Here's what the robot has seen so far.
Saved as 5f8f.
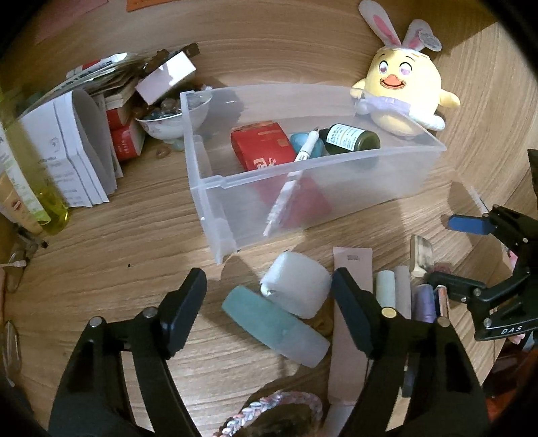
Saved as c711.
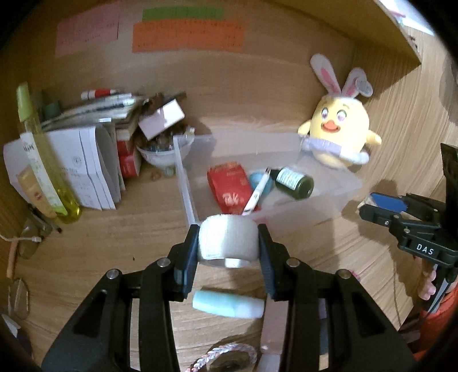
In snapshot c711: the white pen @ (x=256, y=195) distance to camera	24 centimeters
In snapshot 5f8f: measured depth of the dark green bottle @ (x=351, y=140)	19 centimeters
